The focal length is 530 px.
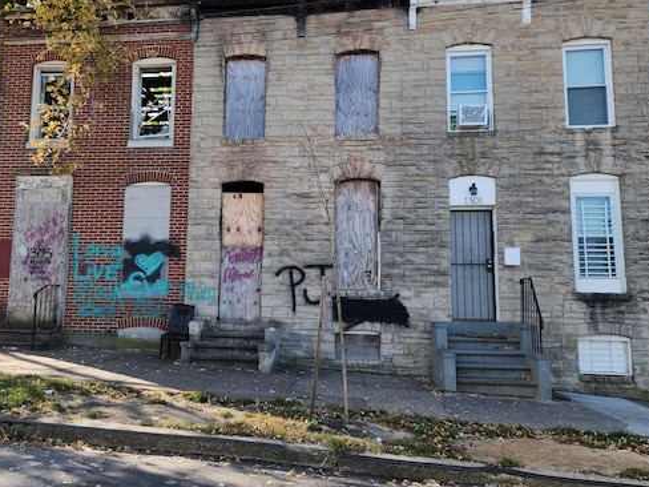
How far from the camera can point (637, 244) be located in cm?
1064

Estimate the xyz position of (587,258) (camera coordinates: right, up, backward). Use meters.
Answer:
(5.11, -0.29, -10.83)

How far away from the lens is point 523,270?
10.7 m

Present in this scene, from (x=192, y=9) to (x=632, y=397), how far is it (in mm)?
11794

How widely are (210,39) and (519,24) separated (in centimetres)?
653

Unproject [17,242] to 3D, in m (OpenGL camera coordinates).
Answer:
(-6.82, 0.01, -11.40)

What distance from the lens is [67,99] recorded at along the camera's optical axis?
11.8m

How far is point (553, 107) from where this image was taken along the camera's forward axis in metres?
11.0

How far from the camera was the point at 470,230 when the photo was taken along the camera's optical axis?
436 inches

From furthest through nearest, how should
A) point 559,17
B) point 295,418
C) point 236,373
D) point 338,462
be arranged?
point 559,17 → point 236,373 → point 295,418 → point 338,462

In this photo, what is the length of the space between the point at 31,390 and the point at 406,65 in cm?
910

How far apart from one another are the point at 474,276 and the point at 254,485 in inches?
286

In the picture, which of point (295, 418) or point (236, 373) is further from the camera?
point (236, 373)

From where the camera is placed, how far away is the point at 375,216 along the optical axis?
11.1 meters

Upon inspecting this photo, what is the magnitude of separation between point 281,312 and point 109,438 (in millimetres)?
5354

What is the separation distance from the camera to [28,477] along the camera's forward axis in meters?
4.69

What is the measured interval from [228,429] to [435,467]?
2275 mm

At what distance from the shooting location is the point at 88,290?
11.3 meters

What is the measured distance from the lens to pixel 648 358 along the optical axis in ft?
34.0

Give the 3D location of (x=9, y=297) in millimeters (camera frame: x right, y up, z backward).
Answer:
(-6919, -1187, -11287)

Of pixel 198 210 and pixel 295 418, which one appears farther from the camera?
pixel 198 210

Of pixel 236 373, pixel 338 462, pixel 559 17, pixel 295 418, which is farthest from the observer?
pixel 559 17

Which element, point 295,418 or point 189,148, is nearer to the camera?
point 295,418
